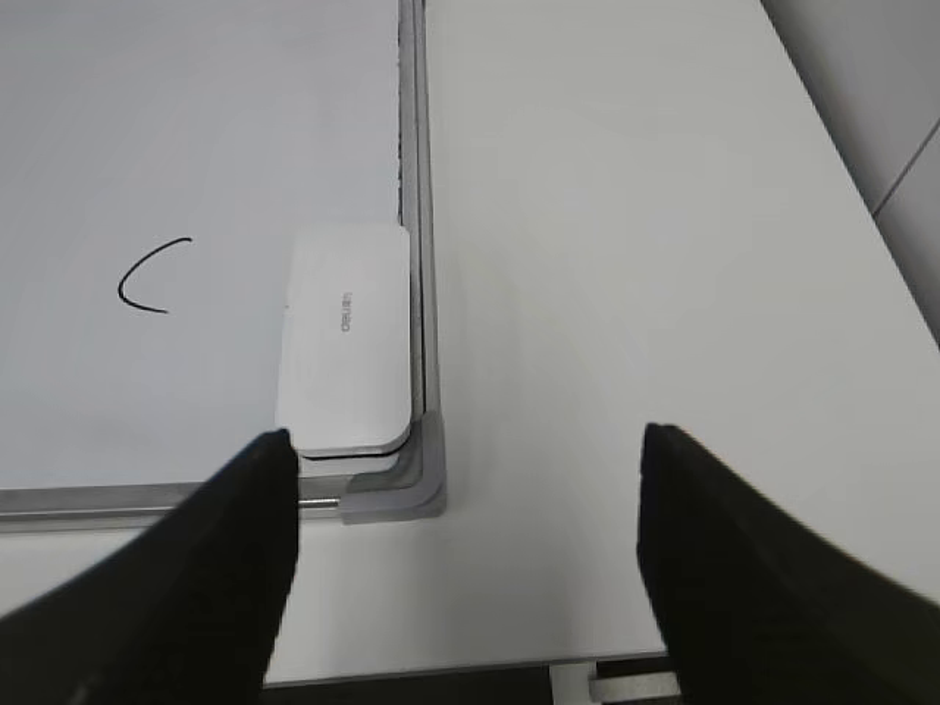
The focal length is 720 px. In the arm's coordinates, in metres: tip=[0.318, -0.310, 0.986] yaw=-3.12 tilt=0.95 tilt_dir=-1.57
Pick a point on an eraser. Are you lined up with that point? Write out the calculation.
Eraser: at (348, 332)
Spot straight below the gripper: (440, 637)
Offset right in the image: about -0.045 m
Offset up in the image: about 0.130 m
Image right, in the arm's axes = (cos(yaw), sin(yaw)) = (cos(-3.12), sin(-3.12)) = (-1.000, -0.022)
Image up, in the arm's axes = (-sin(yaw), cos(yaw)) = (0.022, -1.000)
Move = offset right * image right + offset up * image up = -0.045 * (-1.000, -0.022) + 0.130 * (0.022, -1.000) = (0.048, -0.129) m
Target = tip + move = (0.318, -0.310) + (0.048, -0.129) = (0.366, -0.439) m
Distance to move = sqrt(0.048^2 + (-0.129)^2) = 0.138 m
Lined up (within 0.02 m)? 0.138 >= 0.02, so no
